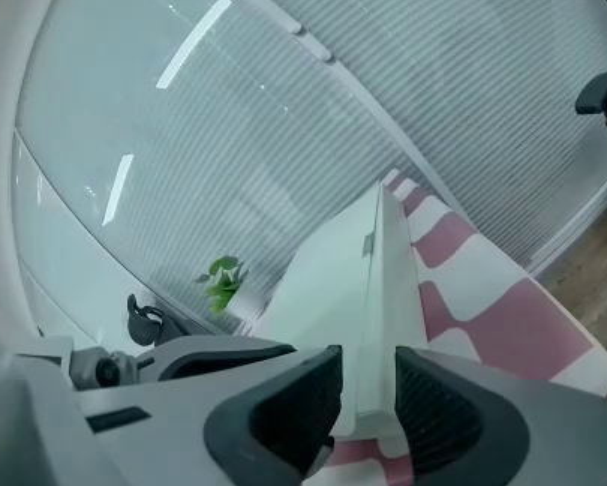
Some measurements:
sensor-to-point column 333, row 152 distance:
598 mm
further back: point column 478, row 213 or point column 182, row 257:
Point column 182, row 257
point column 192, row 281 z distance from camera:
906 mm
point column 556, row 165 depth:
434 mm
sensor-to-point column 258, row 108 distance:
580 mm
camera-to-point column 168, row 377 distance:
129 mm
